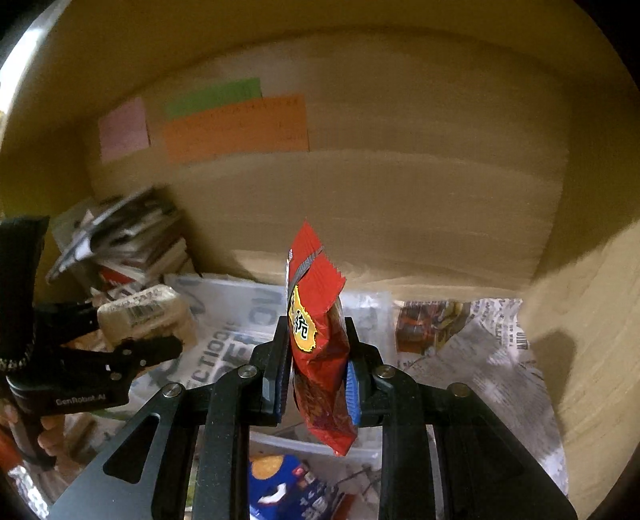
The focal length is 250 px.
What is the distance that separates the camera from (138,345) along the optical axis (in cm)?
12.7

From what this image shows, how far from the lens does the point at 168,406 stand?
0.055 m

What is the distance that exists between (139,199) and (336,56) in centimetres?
31.3

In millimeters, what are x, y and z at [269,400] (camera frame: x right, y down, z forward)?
(-14, 42, 68)

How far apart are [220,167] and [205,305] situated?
0.176 m

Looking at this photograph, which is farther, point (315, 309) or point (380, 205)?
point (380, 205)

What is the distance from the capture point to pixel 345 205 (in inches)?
10.62

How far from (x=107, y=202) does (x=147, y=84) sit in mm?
218

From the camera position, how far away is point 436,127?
0.636ft

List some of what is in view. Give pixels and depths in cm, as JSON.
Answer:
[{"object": "snack bag", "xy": [321, 355], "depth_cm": 8.0}]

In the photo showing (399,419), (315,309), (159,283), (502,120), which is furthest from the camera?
(159,283)

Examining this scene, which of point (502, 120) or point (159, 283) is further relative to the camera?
point (159, 283)

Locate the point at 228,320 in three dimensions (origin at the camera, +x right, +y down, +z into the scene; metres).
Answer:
(-0.114, 0.072, 0.312)

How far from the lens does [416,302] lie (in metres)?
0.307

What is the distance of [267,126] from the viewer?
0.235 meters

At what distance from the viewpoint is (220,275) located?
1.143ft

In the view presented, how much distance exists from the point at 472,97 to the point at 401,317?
0.895 ft

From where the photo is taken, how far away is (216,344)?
11.04 inches
